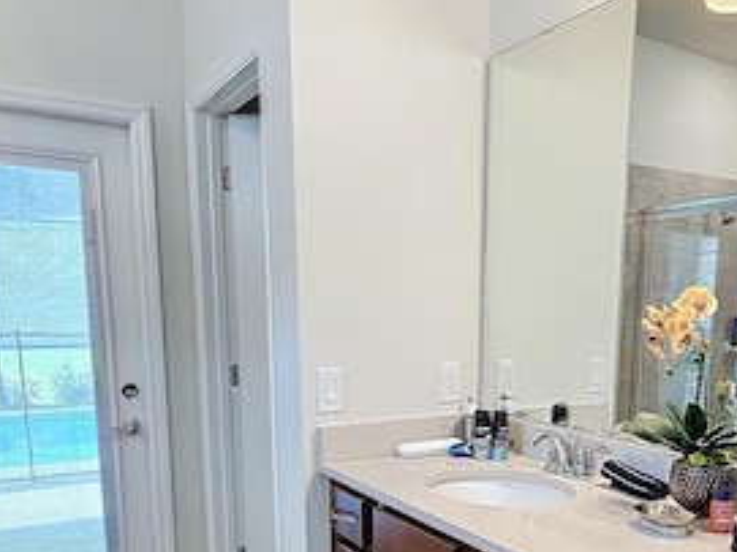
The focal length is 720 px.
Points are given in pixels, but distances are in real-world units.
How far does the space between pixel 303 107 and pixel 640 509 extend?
132 centimetres

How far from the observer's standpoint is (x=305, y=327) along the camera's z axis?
78.0 inches

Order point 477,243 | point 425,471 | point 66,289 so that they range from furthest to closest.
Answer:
point 66,289 > point 477,243 > point 425,471

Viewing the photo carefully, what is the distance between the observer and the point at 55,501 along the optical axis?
8.85 ft

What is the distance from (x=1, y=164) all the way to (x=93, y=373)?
29.9 inches

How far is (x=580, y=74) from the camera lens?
6.93ft

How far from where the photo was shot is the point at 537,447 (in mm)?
2045

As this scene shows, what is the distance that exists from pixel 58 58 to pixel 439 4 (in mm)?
1348

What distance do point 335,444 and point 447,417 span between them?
1.26 feet

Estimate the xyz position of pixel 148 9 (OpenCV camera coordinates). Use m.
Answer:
(-0.75, -0.89, 2.90)

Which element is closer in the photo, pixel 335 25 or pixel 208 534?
pixel 335 25

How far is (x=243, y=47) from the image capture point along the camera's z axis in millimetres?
2316

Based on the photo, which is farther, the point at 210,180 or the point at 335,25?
the point at 210,180

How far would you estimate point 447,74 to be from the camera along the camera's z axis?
2.26m

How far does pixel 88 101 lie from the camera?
278cm

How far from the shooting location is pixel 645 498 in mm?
1529

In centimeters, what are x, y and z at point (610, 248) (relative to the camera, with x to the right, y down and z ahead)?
(67, -6, 197)

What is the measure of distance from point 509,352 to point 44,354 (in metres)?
1.68

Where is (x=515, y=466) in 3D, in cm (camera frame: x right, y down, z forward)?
(43, 56, 197)

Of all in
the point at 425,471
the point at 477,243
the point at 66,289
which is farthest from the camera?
the point at 66,289

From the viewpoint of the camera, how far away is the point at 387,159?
7.00ft

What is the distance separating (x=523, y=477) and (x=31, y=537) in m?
1.90

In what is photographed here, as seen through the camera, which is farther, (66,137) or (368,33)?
(66,137)
